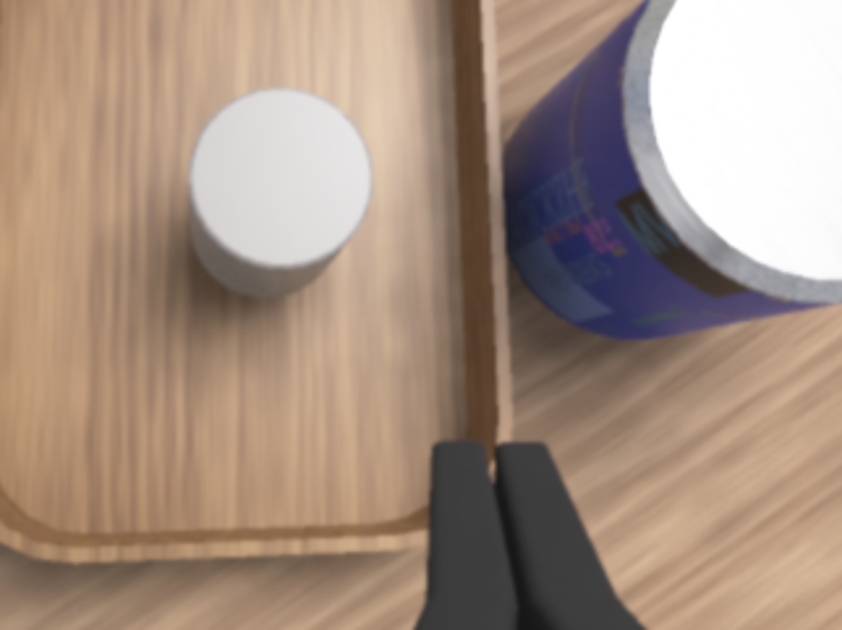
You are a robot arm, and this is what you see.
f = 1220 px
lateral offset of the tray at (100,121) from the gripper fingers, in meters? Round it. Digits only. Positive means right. -0.08
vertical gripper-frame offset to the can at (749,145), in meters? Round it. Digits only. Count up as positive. 0.02
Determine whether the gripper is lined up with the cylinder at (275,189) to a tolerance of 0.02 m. No
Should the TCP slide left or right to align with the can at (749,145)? right
